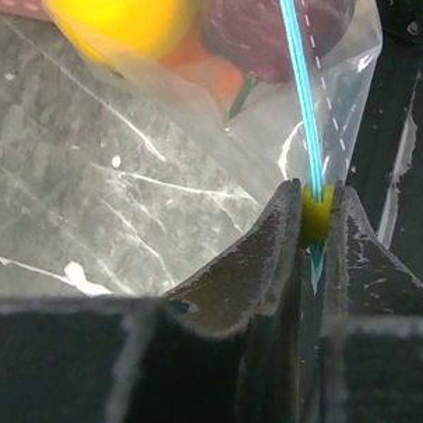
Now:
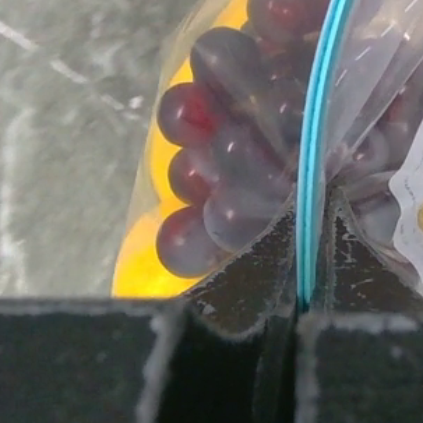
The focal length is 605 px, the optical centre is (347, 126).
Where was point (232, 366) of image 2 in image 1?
on the gripper
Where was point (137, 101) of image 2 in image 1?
out of view
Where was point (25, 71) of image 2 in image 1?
out of view
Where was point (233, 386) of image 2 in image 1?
on the gripper
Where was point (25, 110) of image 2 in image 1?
out of view
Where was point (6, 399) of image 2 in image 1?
on the gripper
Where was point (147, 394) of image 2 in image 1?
on the gripper
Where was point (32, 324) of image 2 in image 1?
on the gripper
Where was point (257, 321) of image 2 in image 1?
on the gripper
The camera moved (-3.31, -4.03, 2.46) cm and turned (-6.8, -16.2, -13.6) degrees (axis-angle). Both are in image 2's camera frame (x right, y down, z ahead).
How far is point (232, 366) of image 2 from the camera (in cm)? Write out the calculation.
Same point in image 1: it moves with the camera, so can't triangulate
Depth by eye ≈ 4.4 cm
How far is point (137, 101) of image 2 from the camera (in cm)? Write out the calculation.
Same point in image 1: out of view, so can't triangulate
Depth by eye ≈ 40.7 cm
